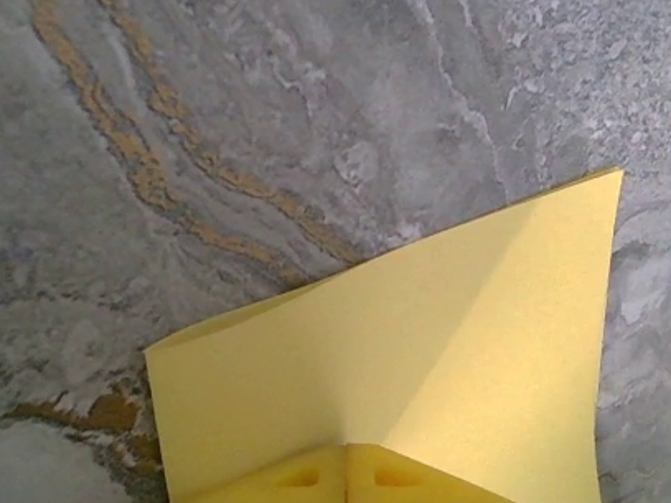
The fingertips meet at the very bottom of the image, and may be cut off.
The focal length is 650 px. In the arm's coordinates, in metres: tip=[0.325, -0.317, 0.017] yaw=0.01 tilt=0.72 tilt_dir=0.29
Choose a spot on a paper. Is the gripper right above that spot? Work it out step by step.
Paper: pixel (455, 355)
Going straight down, the gripper lands at: (334, 477)
Error right in the picture ≈ 0.025 m
Error up in the picture ≈ 0.012 m
Picture right, in the arm's axes = (cos(yaw), sin(yaw)) = (cos(0.01), sin(0.01)) = (1.000, 0.010)
Picture up, in the arm's axes = (-sin(yaw), cos(yaw)) = (-0.010, 1.000)
Move = error right · picture right + error up · picture up = 0.025 · (1.000, 0.010) + 0.012 · (-0.010, 1.000) = (0.025, 0.012) m
Goal = tip + move = (0.325, -0.317) + (0.025, 0.012) = (0.350, -0.305) m
Length of the move = √(0.025² + 0.012²) = 0.028 m
Lined up (within 0.02 m)? 0.028 ≥ 0.02, so no
